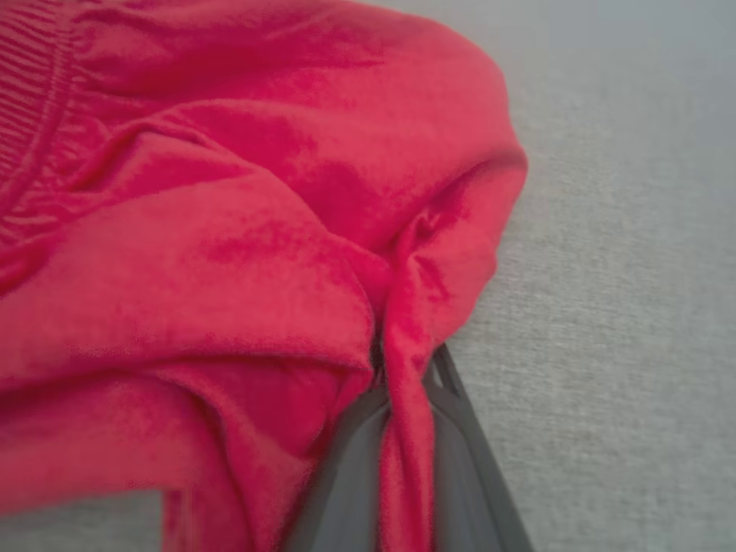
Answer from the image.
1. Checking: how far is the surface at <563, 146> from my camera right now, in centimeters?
15.1 centimeters.
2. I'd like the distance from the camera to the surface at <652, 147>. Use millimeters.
155 millimeters.
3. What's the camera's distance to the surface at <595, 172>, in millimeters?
144 millimeters.
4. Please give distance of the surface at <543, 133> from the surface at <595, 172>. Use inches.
1.0 inches.
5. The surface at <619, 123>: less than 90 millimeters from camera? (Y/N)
N.
